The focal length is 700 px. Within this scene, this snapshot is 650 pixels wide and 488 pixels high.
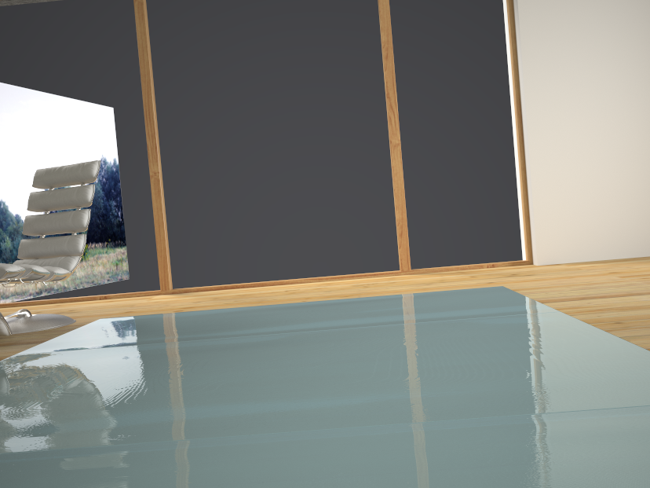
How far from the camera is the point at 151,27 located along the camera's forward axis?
5.38 m

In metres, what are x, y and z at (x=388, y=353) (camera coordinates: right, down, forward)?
(0.22, 0.38, 2.44)

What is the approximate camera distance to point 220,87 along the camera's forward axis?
5389 mm

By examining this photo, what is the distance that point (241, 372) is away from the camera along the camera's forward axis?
91.4 inches

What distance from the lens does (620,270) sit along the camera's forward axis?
4.41 meters

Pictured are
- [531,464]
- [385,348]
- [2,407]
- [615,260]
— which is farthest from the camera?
[615,260]

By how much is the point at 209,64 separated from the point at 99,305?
2.01 m

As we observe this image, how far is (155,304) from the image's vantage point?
4761 mm

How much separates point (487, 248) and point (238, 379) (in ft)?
11.6

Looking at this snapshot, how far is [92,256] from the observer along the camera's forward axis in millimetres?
5470

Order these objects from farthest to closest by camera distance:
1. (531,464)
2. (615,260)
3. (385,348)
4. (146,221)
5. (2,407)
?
(146,221) > (615,260) > (385,348) > (2,407) > (531,464)

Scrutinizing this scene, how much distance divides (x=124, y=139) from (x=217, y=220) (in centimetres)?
97

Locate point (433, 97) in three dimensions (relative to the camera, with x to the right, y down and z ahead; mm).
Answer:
(835, -1128, 5346)

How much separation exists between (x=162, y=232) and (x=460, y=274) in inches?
90.7

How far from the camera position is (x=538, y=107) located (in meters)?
5.18

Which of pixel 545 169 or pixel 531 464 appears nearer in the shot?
pixel 531 464

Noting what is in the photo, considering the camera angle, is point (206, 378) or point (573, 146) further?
point (573, 146)

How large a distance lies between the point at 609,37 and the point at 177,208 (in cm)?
350

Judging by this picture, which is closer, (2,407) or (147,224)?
(2,407)

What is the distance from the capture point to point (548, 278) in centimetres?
432

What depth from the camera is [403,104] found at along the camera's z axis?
535cm

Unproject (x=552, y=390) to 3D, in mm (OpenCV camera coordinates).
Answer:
(582, 376, 1787)

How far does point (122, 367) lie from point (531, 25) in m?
4.02
